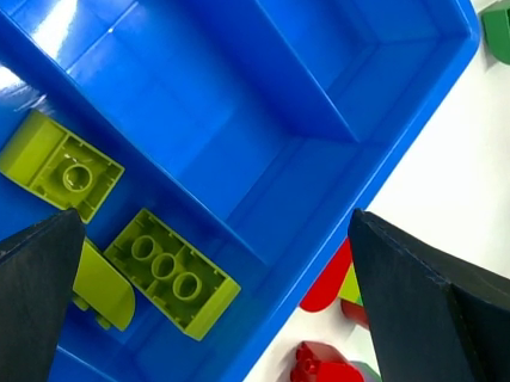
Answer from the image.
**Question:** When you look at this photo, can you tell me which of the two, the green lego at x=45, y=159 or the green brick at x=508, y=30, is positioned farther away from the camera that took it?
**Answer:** the green brick

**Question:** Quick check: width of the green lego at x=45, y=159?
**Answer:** approximately 3.1 cm

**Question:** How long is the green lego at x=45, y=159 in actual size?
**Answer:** approximately 4.9 cm

